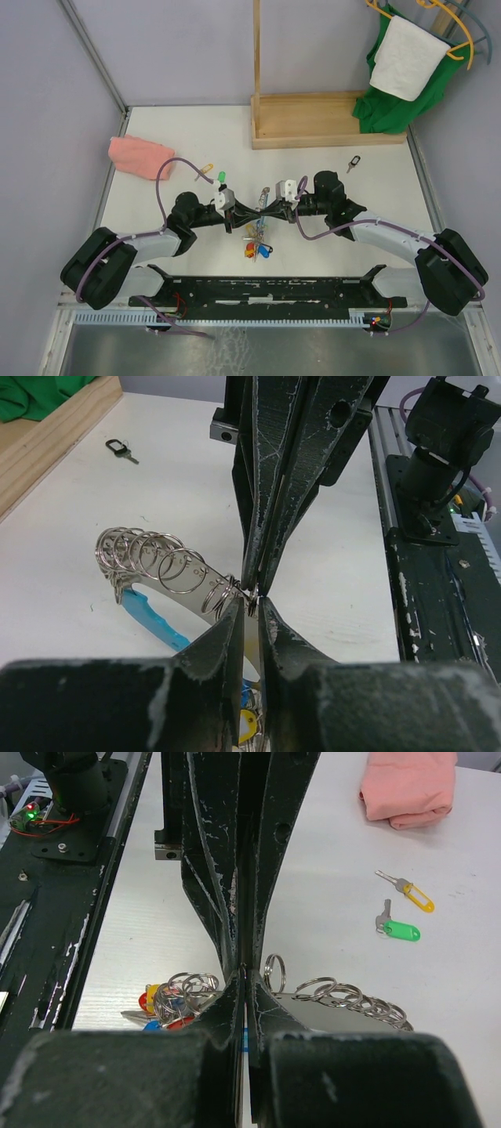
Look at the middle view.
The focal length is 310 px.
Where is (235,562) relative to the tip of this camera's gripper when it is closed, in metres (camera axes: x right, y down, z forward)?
(-0.021, -0.021, 0.203)

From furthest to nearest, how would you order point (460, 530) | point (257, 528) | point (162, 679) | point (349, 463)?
point (349, 463) → point (460, 530) → point (257, 528) → point (162, 679)

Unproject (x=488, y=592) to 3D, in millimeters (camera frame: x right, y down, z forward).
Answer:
(257, 32, 334)

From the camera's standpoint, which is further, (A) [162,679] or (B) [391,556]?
(B) [391,556]

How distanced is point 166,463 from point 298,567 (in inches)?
10.89

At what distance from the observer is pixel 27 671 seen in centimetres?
3.3

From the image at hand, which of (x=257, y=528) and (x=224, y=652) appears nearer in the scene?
(x=224, y=652)

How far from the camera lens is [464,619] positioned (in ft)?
1.026

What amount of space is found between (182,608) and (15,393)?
20.99 inches

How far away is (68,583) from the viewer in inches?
12.64

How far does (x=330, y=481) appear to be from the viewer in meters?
0.176

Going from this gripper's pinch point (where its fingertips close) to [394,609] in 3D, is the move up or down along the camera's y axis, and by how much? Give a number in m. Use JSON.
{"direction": "down", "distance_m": 0.030}

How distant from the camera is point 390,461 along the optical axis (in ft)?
1.596

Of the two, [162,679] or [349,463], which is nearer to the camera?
[162,679]

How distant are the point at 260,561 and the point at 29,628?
10.75 inches

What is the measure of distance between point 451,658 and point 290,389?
29.1 cm

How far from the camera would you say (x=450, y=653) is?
0.289m

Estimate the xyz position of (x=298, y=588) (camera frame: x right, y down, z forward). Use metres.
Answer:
(0.047, 0.027, 0.332)

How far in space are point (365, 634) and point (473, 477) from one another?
350 millimetres

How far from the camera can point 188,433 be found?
53.7 centimetres

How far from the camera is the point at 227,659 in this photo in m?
0.077

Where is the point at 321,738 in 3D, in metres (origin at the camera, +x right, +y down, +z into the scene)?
(0.007, 0.019, 0.033)

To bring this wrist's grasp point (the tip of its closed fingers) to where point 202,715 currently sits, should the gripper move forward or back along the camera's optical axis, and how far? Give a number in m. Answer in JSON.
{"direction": "back", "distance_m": 0.097}

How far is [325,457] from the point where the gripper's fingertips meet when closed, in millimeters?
74

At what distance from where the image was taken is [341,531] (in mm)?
394

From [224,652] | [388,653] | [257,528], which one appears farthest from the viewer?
[388,653]

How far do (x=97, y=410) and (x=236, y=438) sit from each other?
19.75 inches
